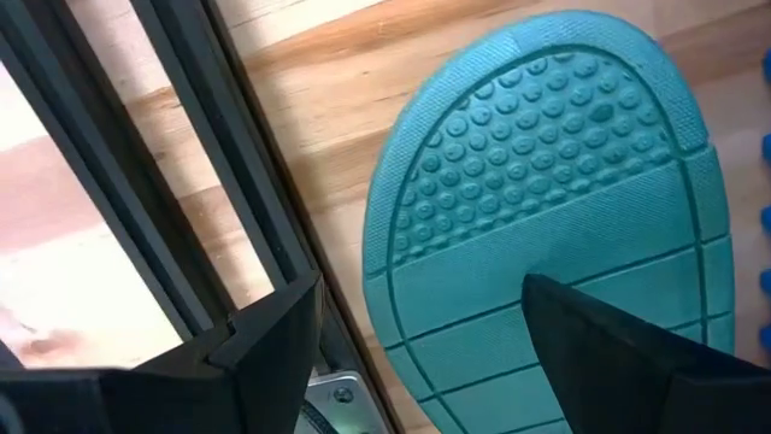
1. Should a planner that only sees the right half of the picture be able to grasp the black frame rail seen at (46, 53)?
No
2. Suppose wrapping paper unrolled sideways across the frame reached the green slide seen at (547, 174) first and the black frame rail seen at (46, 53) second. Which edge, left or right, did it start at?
Right
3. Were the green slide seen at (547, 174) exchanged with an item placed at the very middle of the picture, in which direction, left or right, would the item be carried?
Right
